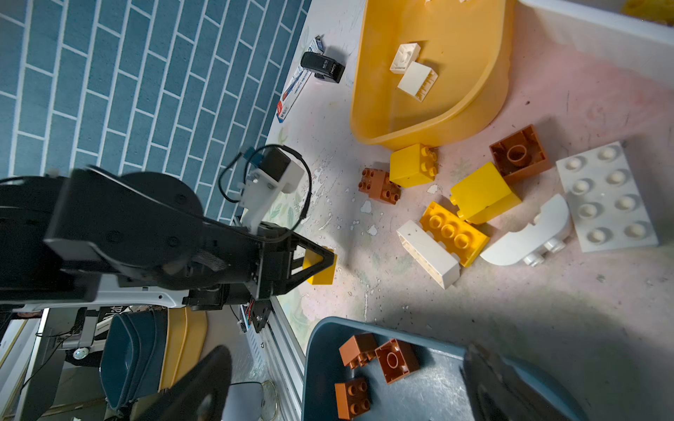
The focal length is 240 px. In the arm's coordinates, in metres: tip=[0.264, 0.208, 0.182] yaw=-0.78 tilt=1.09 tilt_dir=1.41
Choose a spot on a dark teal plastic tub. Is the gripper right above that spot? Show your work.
Dark teal plastic tub: at (429, 395)
Where the gripper would land: (487, 330)
Offset right in the picture ≈ -0.061 m
Offset up in the picture ≈ -0.056 m
Picture right, in the arm's axes = (cos(yaw), sin(yaw)) = (cos(-0.78), sin(-0.78)) = (0.711, -0.703)
Picture up, in the arm's axes = (-sin(yaw), cos(yaw)) = (0.703, 0.711)
Move = offset right × picture right + offset up × picture up = -0.061 × (0.711, -0.703) + (-0.056) × (0.703, 0.711) = (-0.083, 0.003) m
Target = tip + move = (0.264, 0.208) + (-0.083, 0.003) = (0.181, 0.211) m
Length of the move = √((-0.083)² + 0.003²) = 0.083 m
Lined up (within 0.02 m)? 0.083 ≥ 0.02, so no
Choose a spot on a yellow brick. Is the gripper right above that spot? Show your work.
Yellow brick: at (483, 196)
Where the gripper would land: (487, 330)
Offset right in the picture ≈ 0.026 m
Offset up in the picture ≈ 0.097 m
Picture right, in the arm's axes = (cos(yaw), sin(yaw)) = (cos(-0.78), sin(-0.78)) = (0.711, -0.703)
Picture up, in the arm's axes = (-sin(yaw), cos(yaw)) = (0.703, 0.711)
Move = offset right × picture right + offset up × picture up = 0.026 × (0.711, -0.703) + 0.097 × (0.703, 0.711) = (0.087, 0.051) m
Target = tip + move = (0.264, 0.208) + (0.087, 0.051) = (0.351, 0.259) m
Length of the move = √(0.087² + 0.051²) = 0.101 m
Lined up (within 0.02 m)? 0.101 ≥ 0.02, so no
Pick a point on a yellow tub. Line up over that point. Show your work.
Yellow tub: at (462, 34)
Where the gripper would land: (487, 330)
Offset right in the picture ≈ 0.033 m (measured in the arm's xy plane; from this camera angle, the point appears left of the landing spot)
Offset up in the picture ≈ 0.292 m
Picture right, in the arm's axes = (cos(yaw), sin(yaw)) = (cos(-0.78), sin(-0.78)) = (0.711, -0.703)
Picture up, in the arm's axes = (-sin(yaw), cos(yaw)) = (0.703, 0.711)
Move = offset right × picture right + offset up × picture up = 0.033 × (0.711, -0.703) + 0.292 × (0.703, 0.711) = (0.229, 0.184) m
Target = tip + move = (0.264, 0.208) + (0.229, 0.184) = (0.493, 0.392) m
Length of the move = √(0.229² + 0.184²) = 0.294 m
Lined up already (within 0.02 m)? 0.294 ≥ 0.02, so no
